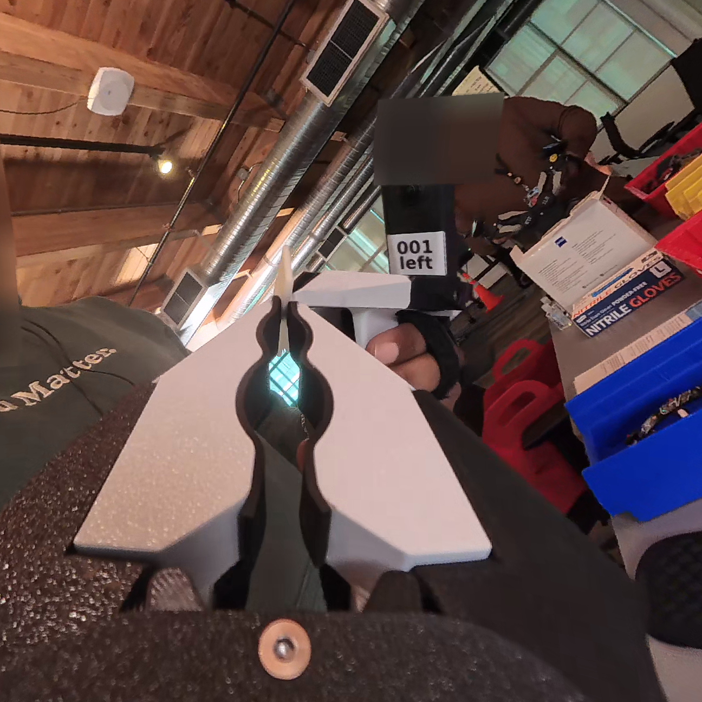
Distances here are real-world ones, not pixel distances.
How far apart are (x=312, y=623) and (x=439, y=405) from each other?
0.052m

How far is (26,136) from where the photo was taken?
2.370 metres

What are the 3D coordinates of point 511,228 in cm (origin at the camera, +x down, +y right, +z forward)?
(-43.2, 54.5, 163.7)

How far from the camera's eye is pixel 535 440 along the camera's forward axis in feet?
3.633

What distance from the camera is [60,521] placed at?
2.43 inches

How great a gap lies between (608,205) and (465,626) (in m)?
1.334

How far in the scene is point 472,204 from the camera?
5.388 ft

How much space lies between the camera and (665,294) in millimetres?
1020

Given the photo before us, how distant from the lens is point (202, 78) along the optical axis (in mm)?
3202

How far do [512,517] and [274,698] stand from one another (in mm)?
44

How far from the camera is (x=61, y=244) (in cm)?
282.6

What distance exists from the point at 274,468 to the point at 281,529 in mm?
57

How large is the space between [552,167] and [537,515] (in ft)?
5.556

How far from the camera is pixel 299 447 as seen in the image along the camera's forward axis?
36.9 centimetres

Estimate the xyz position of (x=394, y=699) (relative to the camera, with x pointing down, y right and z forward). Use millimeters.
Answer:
(37, 4, 47)

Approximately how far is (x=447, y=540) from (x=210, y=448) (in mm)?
42

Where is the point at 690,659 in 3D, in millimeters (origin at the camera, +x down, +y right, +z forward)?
(289, 311, 466)

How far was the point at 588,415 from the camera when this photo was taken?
800 millimetres
